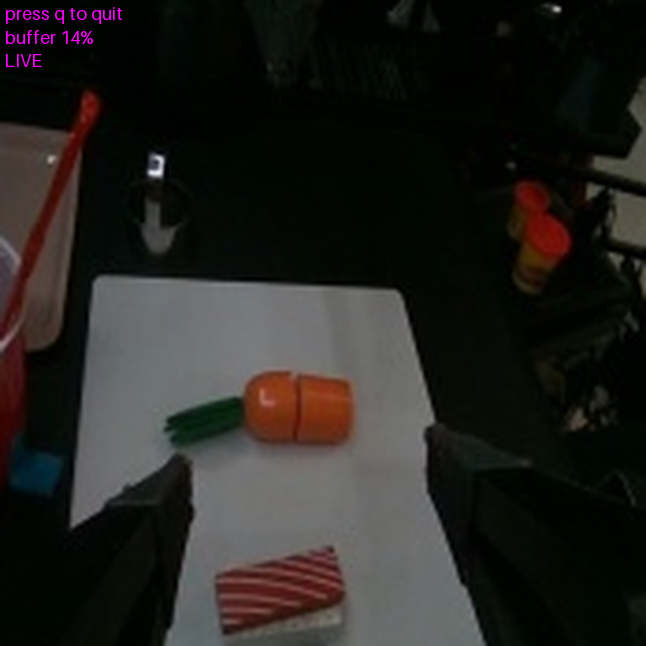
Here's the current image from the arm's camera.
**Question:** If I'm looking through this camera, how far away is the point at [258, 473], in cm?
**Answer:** 38.5 centimetres.

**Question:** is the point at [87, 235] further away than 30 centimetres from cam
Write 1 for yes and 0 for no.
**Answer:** 1

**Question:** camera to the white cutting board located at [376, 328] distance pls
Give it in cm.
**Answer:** 47.8 centimetres.

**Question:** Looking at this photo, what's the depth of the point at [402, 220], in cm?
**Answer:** 55.9 centimetres.

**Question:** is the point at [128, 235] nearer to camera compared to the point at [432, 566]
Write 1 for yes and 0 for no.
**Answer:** 0

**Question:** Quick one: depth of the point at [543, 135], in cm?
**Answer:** 70.1 centimetres.

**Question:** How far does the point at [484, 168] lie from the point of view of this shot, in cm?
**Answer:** 87.4 centimetres.

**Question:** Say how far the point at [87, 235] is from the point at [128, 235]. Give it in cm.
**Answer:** 3.2 centimetres.

